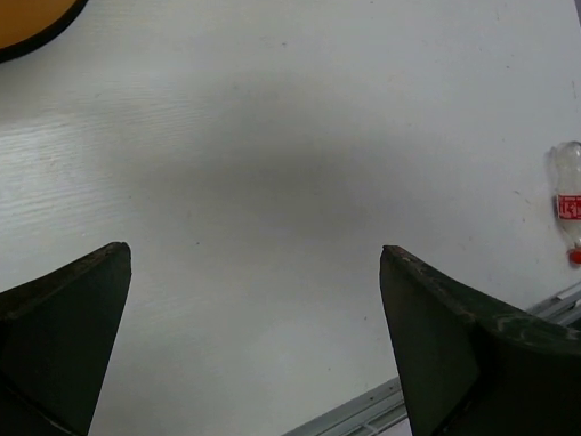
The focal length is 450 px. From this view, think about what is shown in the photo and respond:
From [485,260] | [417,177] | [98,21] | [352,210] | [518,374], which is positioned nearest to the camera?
[518,374]

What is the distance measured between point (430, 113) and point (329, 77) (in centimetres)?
13.7

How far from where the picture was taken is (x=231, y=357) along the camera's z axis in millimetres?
373

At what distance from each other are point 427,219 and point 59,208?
0.36 m

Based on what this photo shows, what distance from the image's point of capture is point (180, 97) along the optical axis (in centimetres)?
36.5

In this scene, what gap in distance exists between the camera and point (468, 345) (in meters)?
0.08

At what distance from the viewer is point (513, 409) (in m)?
0.07

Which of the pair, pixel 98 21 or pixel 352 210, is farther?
pixel 352 210

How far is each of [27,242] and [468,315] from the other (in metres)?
0.31

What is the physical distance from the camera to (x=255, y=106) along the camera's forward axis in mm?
398

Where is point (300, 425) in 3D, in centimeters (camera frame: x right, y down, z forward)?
(0.9, 18.3, 40.0)

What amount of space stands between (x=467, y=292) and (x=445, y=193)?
0.43 metres

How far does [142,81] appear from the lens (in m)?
0.35

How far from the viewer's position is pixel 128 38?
347mm

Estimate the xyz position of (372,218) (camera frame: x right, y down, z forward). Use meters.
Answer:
(0.082, 0.000, 0.454)

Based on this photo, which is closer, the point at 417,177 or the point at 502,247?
the point at 417,177

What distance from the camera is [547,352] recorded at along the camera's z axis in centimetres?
6.3

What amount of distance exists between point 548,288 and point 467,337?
587 mm

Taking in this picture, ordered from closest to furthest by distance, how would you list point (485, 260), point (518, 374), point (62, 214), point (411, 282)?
1. point (518, 374)
2. point (411, 282)
3. point (62, 214)
4. point (485, 260)

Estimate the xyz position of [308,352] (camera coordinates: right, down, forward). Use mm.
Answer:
(16, 121, 409)

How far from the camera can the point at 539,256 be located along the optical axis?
581 millimetres

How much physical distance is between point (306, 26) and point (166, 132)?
0.595 feet
